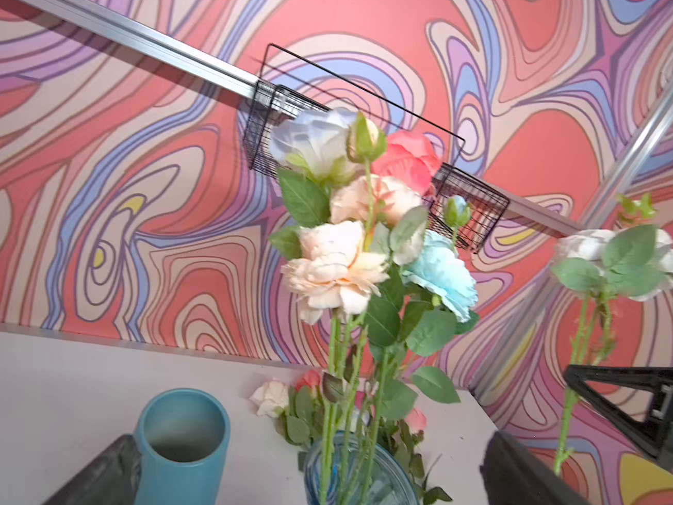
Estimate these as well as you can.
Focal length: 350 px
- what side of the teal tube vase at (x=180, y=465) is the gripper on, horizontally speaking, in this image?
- Right.
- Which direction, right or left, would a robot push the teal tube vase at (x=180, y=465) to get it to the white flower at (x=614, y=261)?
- Right.
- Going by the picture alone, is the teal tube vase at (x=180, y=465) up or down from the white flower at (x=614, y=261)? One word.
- Down.
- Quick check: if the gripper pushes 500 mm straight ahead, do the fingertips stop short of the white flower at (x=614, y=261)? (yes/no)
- No.
